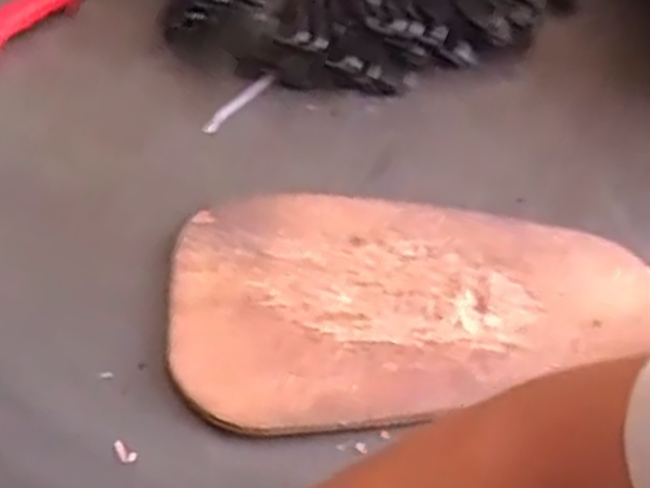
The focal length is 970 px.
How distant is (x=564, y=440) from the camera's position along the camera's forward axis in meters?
0.375

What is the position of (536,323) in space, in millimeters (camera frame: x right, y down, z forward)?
(148, 56, 684)

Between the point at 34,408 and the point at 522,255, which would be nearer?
the point at 34,408

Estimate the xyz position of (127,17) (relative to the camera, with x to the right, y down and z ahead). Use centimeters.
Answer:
(-17.9, -20.4, 87.2)

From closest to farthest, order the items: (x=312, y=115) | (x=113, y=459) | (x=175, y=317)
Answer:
(x=113, y=459), (x=175, y=317), (x=312, y=115)

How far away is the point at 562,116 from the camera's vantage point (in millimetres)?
865

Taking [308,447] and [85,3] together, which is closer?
[308,447]

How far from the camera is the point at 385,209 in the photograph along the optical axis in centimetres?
74.5

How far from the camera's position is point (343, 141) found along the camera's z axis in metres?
0.831

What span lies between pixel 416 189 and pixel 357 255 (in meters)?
0.128

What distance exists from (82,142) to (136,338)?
18.7 centimetres

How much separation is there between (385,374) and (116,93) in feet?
1.127

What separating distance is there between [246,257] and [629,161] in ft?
1.190

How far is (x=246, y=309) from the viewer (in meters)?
0.677

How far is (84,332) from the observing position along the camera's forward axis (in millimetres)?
651

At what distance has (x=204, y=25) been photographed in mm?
841

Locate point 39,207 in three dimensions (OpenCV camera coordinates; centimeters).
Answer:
(-21.0, -2.7, 70.9)

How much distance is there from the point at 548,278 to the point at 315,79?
27.9cm

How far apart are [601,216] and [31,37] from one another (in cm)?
52.1

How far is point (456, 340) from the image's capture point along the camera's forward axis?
2.194ft

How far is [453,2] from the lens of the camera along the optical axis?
900 millimetres

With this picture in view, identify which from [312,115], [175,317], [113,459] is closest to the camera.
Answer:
[113,459]
